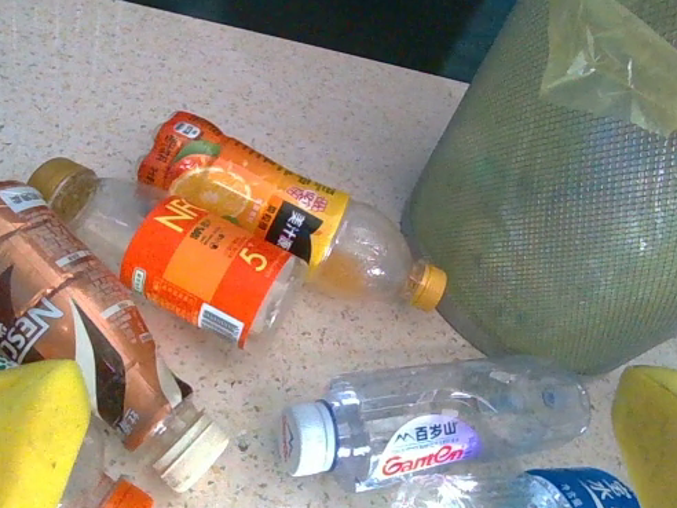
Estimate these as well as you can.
If the juice bottle seen at 355,249 should be pushed away from the orange-label bottle seen at 201,267, do the fingers go on its right or left side in the camera image? -> left
If a tracker's offset is estimated x minus true x (rightward positive), and it put the estimate on the juice bottle seen at 355,249 when the truth was the orange-label bottle seen at 201,267, is the offset positive or negative? -> positive
